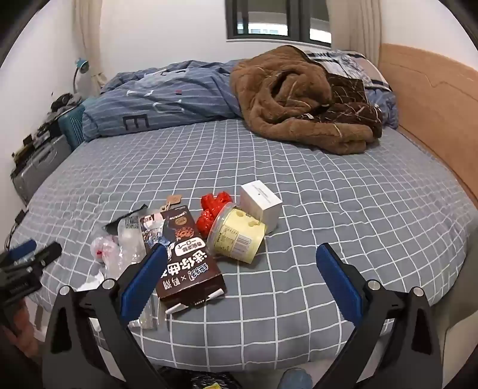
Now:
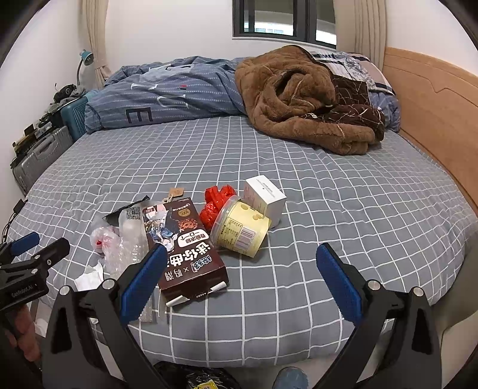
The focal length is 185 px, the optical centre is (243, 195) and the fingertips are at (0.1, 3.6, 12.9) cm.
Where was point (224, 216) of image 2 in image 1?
[219, 224]
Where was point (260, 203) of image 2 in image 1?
[256, 209]
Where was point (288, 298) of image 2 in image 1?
[286, 303]
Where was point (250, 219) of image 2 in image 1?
[245, 226]
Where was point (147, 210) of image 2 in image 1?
[144, 219]
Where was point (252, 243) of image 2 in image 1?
[249, 250]
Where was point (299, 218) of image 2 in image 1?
[297, 222]
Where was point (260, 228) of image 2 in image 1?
[256, 234]
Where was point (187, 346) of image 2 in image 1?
[188, 352]
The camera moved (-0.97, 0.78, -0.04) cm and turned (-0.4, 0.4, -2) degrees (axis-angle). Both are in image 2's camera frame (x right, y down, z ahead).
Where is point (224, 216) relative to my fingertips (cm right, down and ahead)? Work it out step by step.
In image 1: (219, 224)
Lens distortion: small
With the camera's turn undone = (219, 224) rotated by (0.4, -0.4, 2) degrees = (217, 222)
Disparity in x = 217 − 224 = -7 px, too small to triangulate
Depth by eye ≈ 25.1 cm
Right of the camera = (x − centre x) × depth / focal length = (224 − 243) × 25.1 / 185 = -2.6 cm
Down from the camera = (y − centre y) × depth / focal length = (216 − 195) × 25.1 / 185 = 2.8 cm
Offset = (right, down, depth) − fingertips = (-2.6, 2.8, 25.1) − (0.1, 3.6, 12.9) = (-2.7, -0.8, 12.2) cm
Between the fingers? no
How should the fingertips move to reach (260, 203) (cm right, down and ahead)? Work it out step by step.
In image 1: (256, 209)
Lens distortion: small
With the camera's turn undone = (256, 209) rotated by (0.4, -0.4, 2) degrees = (254, 208)
Disparity in x = 254 − 260 = -6 px, too small to triangulate
Depth by eye ≈ 30.0 cm
Right of the camera = (x − centre x) × depth / focal length = (260 − 243) × 30.0 / 185 = 2.8 cm
Down from the camera = (y − centre y) × depth / focal length = (203 − 195) × 30.0 / 185 = 1.3 cm
Offset = (right, down, depth) − fingertips = (2.8, 1.3, 30.0) − (0.1, 3.6, 12.9) = (2.7, -2.3, 17.1) cm
Between the fingers? no
